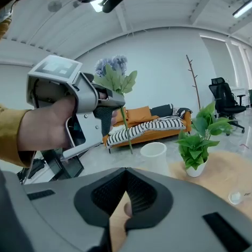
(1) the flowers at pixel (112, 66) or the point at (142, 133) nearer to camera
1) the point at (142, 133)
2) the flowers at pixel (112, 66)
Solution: 2) the flowers at pixel (112, 66)
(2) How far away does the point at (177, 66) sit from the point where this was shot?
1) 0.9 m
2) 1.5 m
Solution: 2) 1.5 m
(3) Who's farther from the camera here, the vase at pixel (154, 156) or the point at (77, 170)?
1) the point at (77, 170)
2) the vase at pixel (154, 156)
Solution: 1) the point at (77, 170)
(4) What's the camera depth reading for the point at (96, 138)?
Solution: 0.1 m
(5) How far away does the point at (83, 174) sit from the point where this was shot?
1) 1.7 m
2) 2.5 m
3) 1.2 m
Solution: 3) 1.2 m
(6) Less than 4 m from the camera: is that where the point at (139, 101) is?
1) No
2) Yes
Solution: 2) Yes
